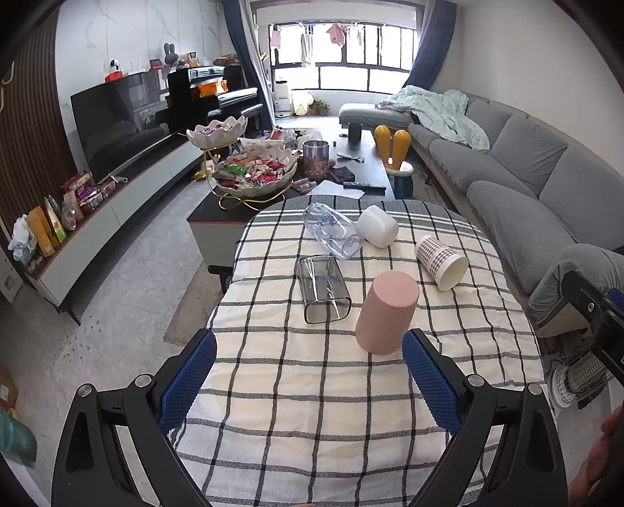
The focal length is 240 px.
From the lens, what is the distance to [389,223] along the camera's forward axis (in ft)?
1.404

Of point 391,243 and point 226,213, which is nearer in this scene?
point 391,243

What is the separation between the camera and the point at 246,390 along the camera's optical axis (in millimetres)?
276

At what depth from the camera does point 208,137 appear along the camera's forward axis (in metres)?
0.551

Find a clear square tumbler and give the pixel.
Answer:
(323, 289)

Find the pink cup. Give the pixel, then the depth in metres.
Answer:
[386,312], 0.255 metres

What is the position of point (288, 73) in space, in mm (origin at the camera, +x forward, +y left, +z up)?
(3502, 394, 3675)

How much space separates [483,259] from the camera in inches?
17.02

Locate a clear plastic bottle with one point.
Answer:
[332, 231]

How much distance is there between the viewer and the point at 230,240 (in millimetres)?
756

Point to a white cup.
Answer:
(377, 226)

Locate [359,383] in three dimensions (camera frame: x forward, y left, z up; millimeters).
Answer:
(281, -66, -155)

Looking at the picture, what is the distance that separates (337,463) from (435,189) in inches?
77.94

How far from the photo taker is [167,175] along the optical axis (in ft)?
5.080

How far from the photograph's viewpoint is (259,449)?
0.217 meters

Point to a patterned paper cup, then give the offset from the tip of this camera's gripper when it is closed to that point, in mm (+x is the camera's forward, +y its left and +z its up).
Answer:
(441, 262), offset (227, -221, 38)

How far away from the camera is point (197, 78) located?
168.5 cm

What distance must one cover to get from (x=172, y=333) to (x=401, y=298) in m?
0.945

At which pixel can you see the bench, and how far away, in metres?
(312, 421), 0.247 metres

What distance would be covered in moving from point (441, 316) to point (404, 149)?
3.931ft

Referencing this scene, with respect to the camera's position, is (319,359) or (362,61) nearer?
(319,359)

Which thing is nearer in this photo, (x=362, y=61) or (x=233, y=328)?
(x=233, y=328)

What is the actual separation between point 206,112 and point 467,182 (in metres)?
2.271
